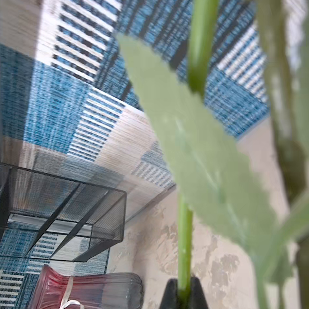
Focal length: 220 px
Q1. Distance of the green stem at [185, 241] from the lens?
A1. 80 millimetres.

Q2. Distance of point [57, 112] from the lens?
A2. 438 millimetres.

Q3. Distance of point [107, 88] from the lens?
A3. 382 millimetres.

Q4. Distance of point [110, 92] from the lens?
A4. 386 millimetres.

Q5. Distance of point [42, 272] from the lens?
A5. 463 millimetres.

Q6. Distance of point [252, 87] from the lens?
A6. 336 millimetres.

